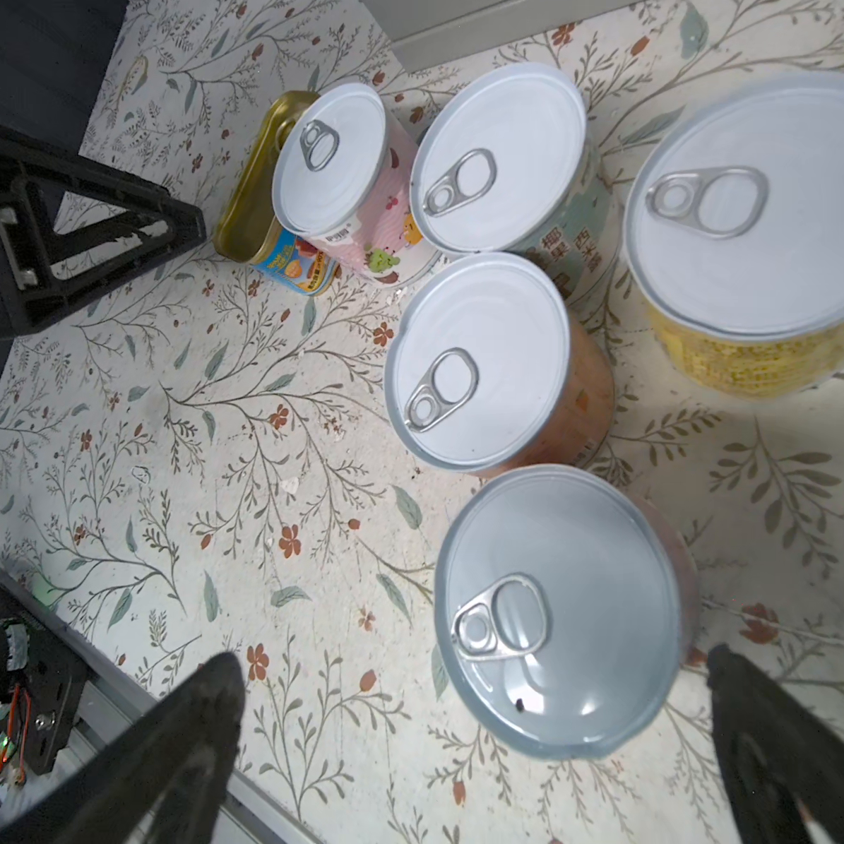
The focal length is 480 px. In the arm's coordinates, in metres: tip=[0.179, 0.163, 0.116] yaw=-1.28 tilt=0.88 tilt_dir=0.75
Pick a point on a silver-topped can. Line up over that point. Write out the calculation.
Silver-topped can: pixel (568, 574)
Spot straight below the gripper: (554, 645)
Offset right in the picture ≈ 0.005 m
Offset up in the picture ≈ 0.018 m
Picture right, in the arm's axes = (cos(yaw), sin(yaw)) = (cos(-1.28), sin(-1.28)) = (0.287, -0.958)
Picture up, in the arm's axes = (-sin(yaw), cos(yaw)) = (0.958, 0.287)
Move = offset right · picture right + offset up · picture up = 0.005 · (0.287, -0.958) + 0.018 · (0.958, 0.287) = (0.019, 0.000) m
Goal = tip + move = (0.179, 0.163) + (0.019, 0.000) = (0.198, 0.163) m
Length of the move = √(0.019² + 0.000²) = 0.019 m
Lined up already (within 0.02 m)? 0.019 < 0.02, so yes
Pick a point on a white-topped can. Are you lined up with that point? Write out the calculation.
White-topped can: pixel (497, 377)
Spot straight below the gripper: (554, 645)
Offset right in the picture ≈ -0.015 m
Offset up in the picture ≈ 0.078 m
Picture right, in the arm's axes = (cos(yaw), sin(yaw)) = (cos(-1.28), sin(-1.28)) = (0.287, -0.958)
Picture up, in the arm's axes = (-sin(yaw), cos(yaw)) = (0.958, 0.287)
Move = offset right · picture right + offset up · picture up = -0.015 · (0.287, -0.958) + 0.078 · (0.958, 0.287) = (0.070, 0.037) m
Goal = tip + move = (0.179, 0.163) + (0.070, 0.037) = (0.249, 0.200) m
Length of the move = √(0.070² + 0.037²) = 0.079 m
Lined up (within 0.02 m)? 0.079 ≥ 0.02, so no
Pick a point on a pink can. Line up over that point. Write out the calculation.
Pink can: pixel (346, 159)
Spot straight below the gripper: (554, 645)
Offset right in the picture ≈ -0.091 m
Offset up in the picture ≈ 0.193 m
Picture right, in the arm's axes = (cos(yaw), sin(yaw)) = (cos(-1.28), sin(-1.28)) = (0.287, -0.958)
Picture up, in the arm's axes = (-sin(yaw), cos(yaw)) = (0.958, 0.287)
Move = offset right · picture right + offset up · picture up = -0.091 · (0.287, -0.958) + 0.193 · (0.958, 0.287) = (0.159, 0.143) m
Goal = tip + move = (0.179, 0.163) + (0.159, 0.143) = (0.338, 0.306) m
Length of the move = √(0.159² + 0.143²) = 0.214 m
Lined up already (within 0.02 m)? 0.214 ≥ 0.02, so no
